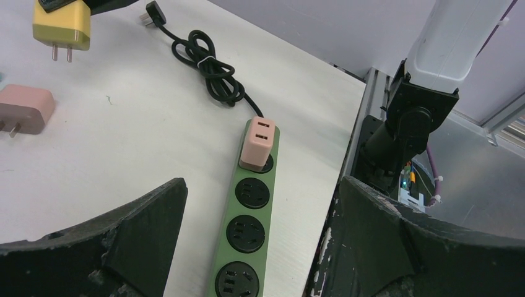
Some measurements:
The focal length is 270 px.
> Tell me the coordinates of the plug in the camera's frame of reference, where the axes are x forward, y right, z up, in inches.
10.3, -0.3, 0.2
> What are the camera-frame x, y, z coordinates of the strip, in inches? The axes are x forward, y right, z up.
9.9, -0.7, -3.0
